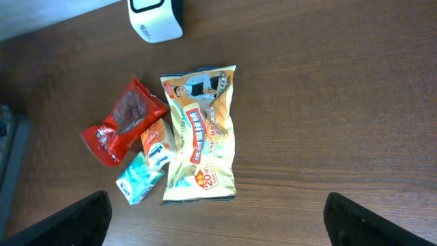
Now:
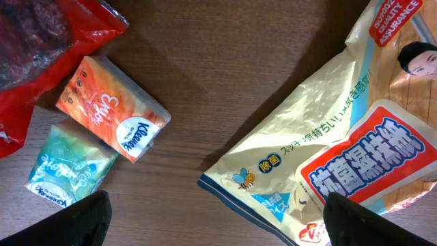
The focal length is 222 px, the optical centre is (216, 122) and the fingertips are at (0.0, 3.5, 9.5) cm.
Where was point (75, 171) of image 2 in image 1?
[140, 177]
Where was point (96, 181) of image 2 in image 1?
[147, 183]
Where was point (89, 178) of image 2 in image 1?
[145, 182]
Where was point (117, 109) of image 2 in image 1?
[156, 138]
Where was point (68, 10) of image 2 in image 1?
[148, 104]
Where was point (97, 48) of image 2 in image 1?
[157, 117]
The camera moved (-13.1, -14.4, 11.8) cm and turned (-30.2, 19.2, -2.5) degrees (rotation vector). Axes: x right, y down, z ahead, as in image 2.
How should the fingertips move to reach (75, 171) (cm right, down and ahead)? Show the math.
Same point in image 1: (140, 177)
Lens distortion: small
Without the rotation = (140, 177) rotated by (30.2, -19.2, 2.5) degrees = (38, 49)
Shift in y = 49 - 171 = -122 px
Pixels from centre = 49 - 122 = -73 px
Depth = (focal length * move down - pixels from centre * move ahead) / shift = (222 * (-14.4) - (-73) * 11.8) / (-122) = (-3196.8 - (-861.4)) / (-122) = -2335.4 / (-122) = 19.1 cm
Right of the camera = (x - centre x) * depth / focal length = (75 - 216) * 19.1 / 222 = -12.1 cm
Down from the camera = (y - centre y) * depth / focal length = (171 - 122) * 19.1 / 222 = 4.2 cm
Offset = (right, down, depth) - fingertips = (-12.1, 4.2, 19.1) - (0.0, 3.5, 9.5) = (-12.1, 0.7, 9.6) cm
Would closing now pinch that exact spot? no
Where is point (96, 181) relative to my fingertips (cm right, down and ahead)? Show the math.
Same point in image 1: (147, 183)
Lens distortion: small
Without the rotation = (147, 183) rotated by (30.2, -19.2, 2.5) degrees = (50, 57)
Shift in y = 57 - 181 = -124 px
Pixels from centre = 57 - 122 = -65 px
Depth = (focal length * move down - pixels from centre * move ahead) / shift = (222 * (-14.4) - (-65) * 11.8) / (-124) = (-3196.8 - (-767)) / (-124) = -2429.8 / (-124) = 19.6 cm
Right of the camera = (x - centre x) * depth / focal length = (96 - 216) * 19.6 / 222 = -10.6 cm
Down from the camera = (y - centre y) * depth / focal length = (181 - 122) * 19.6 / 222 = 5.2 cm
Offset = (right, down, depth) - fingertips = (-10.6, 5.2, 19.6) - (0.0, 3.5, 9.5) = (-10.6, 1.7, 10.1) cm
Would closing now pinch that exact spot? no
